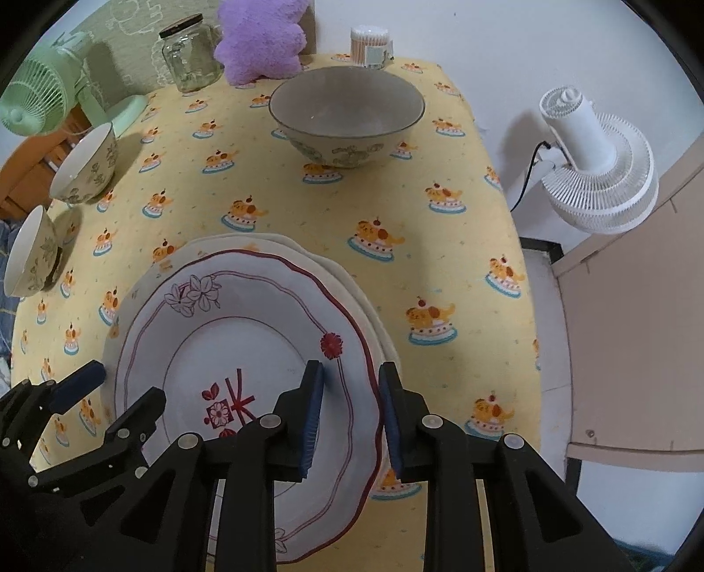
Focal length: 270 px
Distance (the surface at (273, 206), the surface at (522, 130)) (cm)	61.5
estimated depth of the surface at (273, 206) (cm)	21.8
range offset the surface at (562, 423) behind the surface at (292, 447) (cm)	75.4
